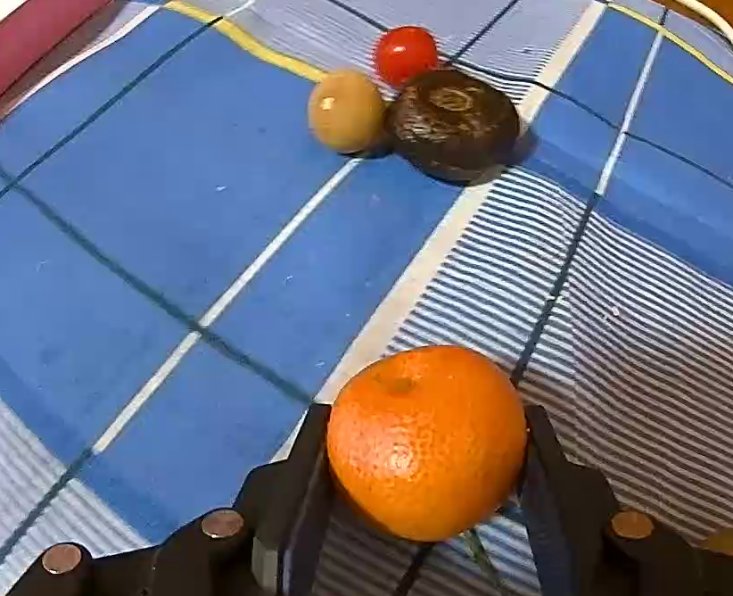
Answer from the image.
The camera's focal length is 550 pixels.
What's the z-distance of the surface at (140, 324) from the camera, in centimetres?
13.9
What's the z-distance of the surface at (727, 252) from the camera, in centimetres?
16.5
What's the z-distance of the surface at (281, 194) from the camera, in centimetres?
16.8
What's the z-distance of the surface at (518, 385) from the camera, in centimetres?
13.7
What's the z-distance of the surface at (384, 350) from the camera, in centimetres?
14.0
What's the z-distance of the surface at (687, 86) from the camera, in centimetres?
22.1
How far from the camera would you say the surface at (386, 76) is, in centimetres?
19.3
